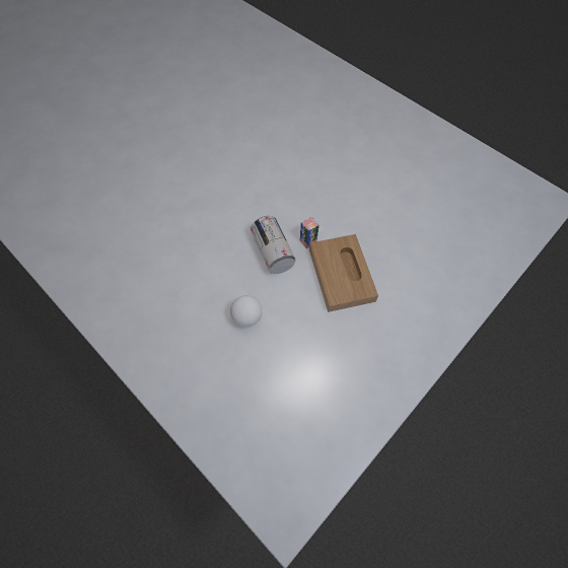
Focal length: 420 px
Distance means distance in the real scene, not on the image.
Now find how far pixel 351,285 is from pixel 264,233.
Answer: 22 centimetres
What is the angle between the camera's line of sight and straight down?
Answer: 27 degrees
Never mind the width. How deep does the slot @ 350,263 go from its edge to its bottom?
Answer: 2 centimetres
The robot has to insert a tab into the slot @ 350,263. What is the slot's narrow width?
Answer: 3 centimetres
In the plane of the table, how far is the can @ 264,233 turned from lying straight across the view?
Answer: 68 degrees
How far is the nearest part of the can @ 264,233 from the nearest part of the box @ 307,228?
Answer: 4 centimetres
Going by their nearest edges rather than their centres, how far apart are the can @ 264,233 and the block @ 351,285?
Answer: 4 centimetres
